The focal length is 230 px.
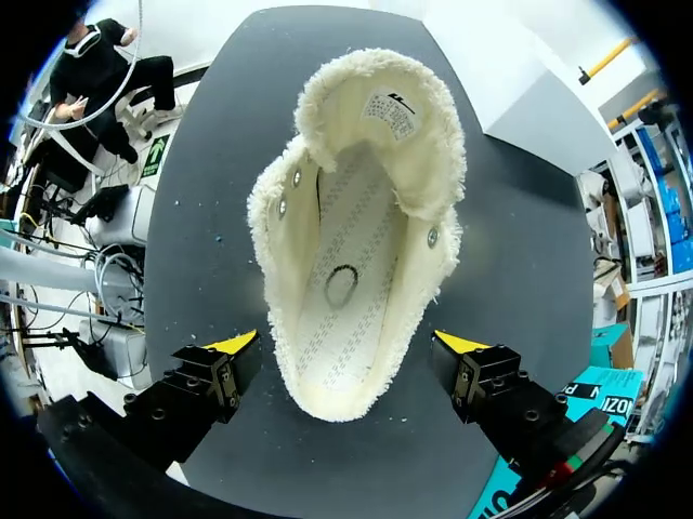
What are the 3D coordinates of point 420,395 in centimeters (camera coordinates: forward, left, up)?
(17.1, -6.5, -12.5)

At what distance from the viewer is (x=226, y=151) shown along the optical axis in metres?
0.183

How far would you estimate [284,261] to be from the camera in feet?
0.342

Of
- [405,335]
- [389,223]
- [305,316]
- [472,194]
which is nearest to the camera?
[405,335]

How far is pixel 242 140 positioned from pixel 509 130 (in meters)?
0.324

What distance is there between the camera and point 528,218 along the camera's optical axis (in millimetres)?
220

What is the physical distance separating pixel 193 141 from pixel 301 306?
209mm

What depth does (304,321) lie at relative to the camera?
0.525ft

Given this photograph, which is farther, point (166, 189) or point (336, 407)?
point (166, 189)

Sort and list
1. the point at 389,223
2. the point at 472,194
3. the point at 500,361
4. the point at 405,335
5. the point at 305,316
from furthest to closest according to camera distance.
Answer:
the point at 472,194
the point at 389,223
the point at 305,316
the point at 405,335
the point at 500,361

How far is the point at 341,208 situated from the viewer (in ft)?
0.589

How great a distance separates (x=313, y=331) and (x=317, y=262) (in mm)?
51

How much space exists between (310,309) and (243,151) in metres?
0.158

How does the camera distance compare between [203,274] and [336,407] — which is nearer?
[336,407]

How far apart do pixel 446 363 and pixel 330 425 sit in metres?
0.133

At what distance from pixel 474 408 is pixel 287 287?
0.334ft

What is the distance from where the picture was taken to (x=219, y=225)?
17.2cm

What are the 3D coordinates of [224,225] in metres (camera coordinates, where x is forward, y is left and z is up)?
(0.173, 0.105, 0.026)

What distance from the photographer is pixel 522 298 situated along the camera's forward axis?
20.1 centimetres

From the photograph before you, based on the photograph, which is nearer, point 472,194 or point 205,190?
point 205,190

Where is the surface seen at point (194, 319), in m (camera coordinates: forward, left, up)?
(0.157, 0.130, -0.053)

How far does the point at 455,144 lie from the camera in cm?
6.8

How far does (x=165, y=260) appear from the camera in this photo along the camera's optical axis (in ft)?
0.524
